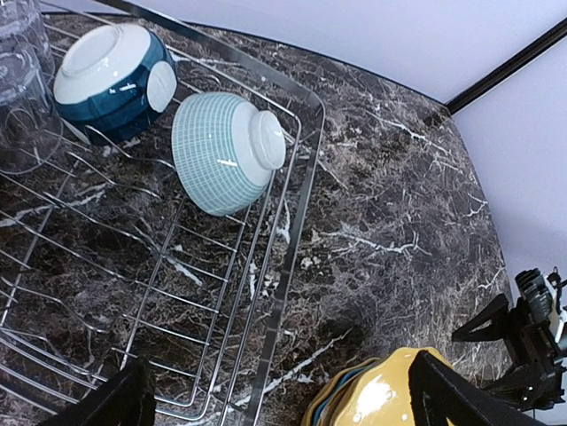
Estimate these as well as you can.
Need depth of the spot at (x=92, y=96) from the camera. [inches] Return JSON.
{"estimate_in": 7.2}
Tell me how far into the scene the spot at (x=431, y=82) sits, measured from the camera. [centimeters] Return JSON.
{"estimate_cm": 68.1}
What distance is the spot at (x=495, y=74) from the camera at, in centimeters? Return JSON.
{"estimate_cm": 64.4}
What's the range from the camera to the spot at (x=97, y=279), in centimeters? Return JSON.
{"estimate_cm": 23.5}
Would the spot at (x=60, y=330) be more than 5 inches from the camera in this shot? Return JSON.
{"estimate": true}
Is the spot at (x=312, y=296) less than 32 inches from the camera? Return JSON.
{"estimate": true}
